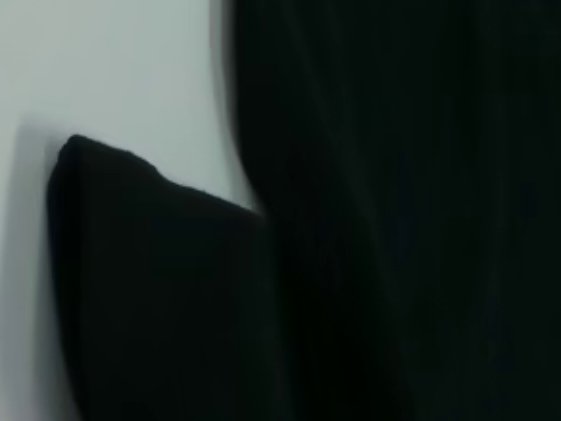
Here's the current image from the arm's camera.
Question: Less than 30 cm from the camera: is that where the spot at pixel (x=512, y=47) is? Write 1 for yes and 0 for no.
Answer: 0

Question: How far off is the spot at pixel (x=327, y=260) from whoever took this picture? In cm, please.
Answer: 26.5 cm

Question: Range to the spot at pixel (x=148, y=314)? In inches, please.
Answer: 8.3 in

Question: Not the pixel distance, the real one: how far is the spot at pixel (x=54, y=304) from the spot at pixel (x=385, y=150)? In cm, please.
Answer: 13.7 cm

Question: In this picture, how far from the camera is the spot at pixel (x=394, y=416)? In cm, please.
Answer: 25.2 cm

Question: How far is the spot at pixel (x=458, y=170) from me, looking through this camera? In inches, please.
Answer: 13.7 in

